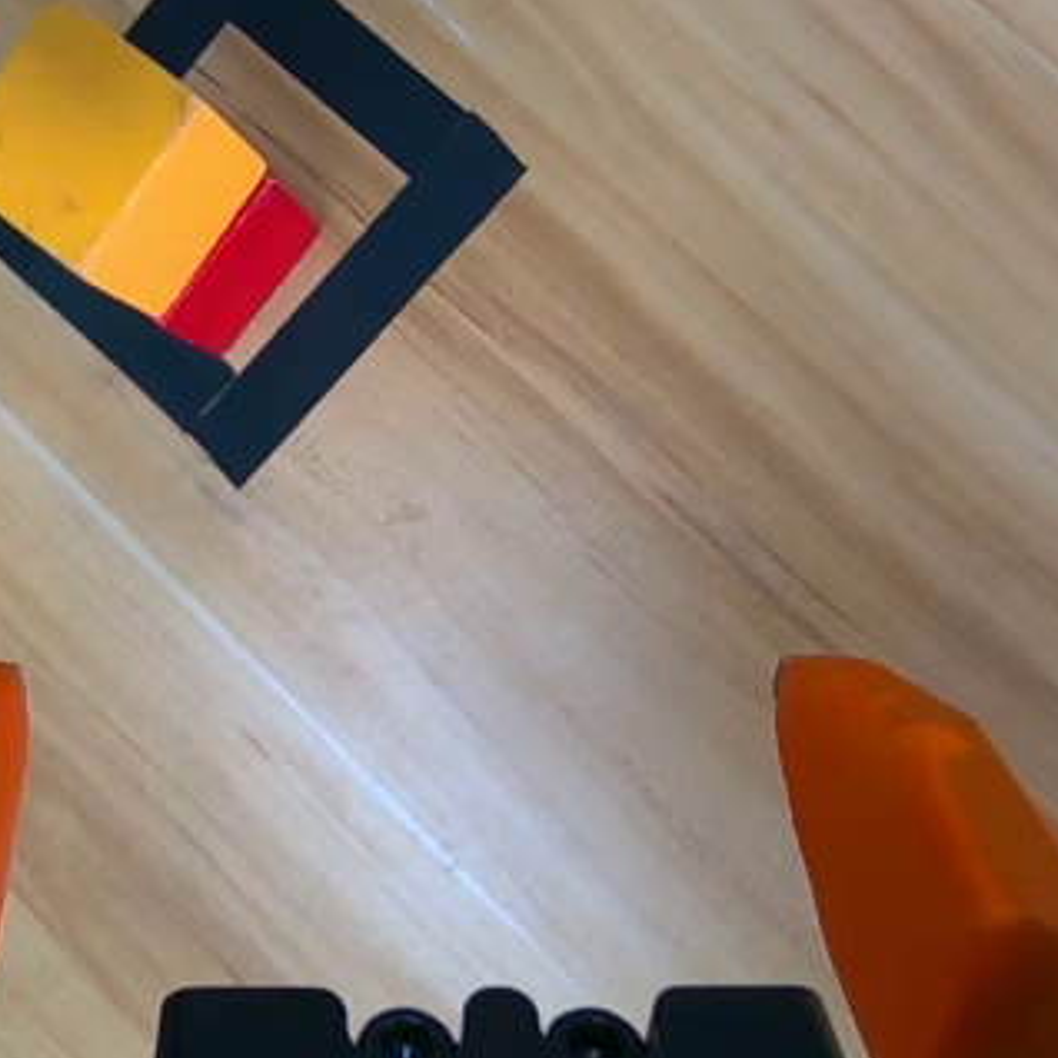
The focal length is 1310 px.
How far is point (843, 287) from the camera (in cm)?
28.7
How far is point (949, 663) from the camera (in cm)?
28.5
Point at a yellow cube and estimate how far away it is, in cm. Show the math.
Position in the image: (91, 148)
Endpoints: (45, 245), (168, 76)
Apparent size = sqrt((168 - 45)^2 + (245 - 76)^2) = 209 px
Actual size: about 3.9 cm
Distance = focal length * actual size / apparent size = 1310 * 3.9 / 209 = 24.4 cm
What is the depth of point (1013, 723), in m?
0.283
